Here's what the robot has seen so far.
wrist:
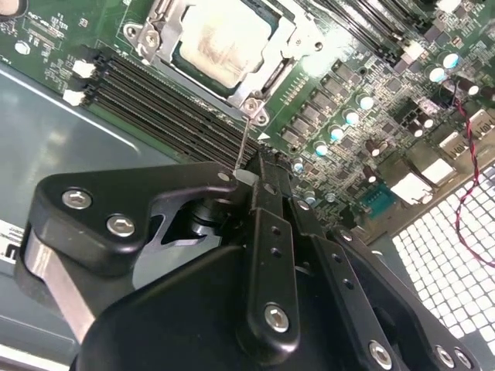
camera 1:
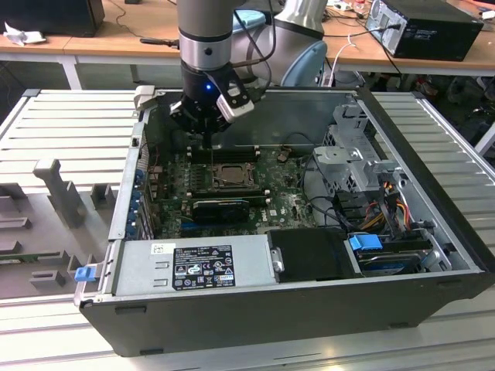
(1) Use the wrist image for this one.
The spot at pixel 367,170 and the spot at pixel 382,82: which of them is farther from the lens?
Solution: The spot at pixel 367,170, I'd say.
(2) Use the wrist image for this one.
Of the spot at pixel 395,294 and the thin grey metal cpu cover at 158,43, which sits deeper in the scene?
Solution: The thin grey metal cpu cover at 158,43 sits farther back.
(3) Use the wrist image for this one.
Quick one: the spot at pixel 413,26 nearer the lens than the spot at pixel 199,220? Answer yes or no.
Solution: no
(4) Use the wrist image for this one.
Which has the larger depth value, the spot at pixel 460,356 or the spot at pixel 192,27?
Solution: Farther: the spot at pixel 192,27
